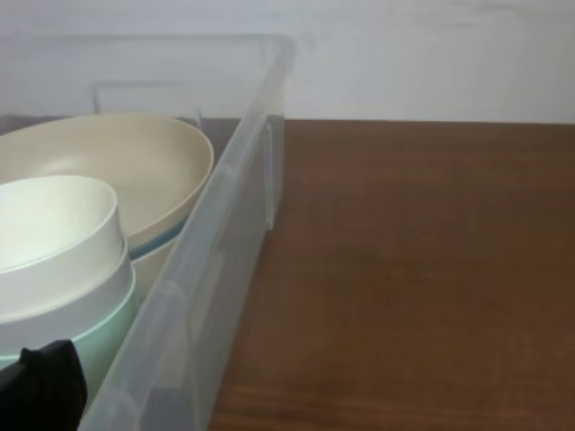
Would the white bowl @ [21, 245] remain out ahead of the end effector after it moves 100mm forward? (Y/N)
Y
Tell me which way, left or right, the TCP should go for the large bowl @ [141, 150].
left
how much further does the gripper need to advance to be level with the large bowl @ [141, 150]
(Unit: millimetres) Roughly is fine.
~327mm
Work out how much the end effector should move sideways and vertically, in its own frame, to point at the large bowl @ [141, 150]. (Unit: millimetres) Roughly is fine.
left by 159mm; down by 86mm
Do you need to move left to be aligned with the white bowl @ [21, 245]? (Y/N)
Y
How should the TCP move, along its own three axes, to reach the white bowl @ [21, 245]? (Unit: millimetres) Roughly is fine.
left by 161mm; down by 71mm; forward by 155mm
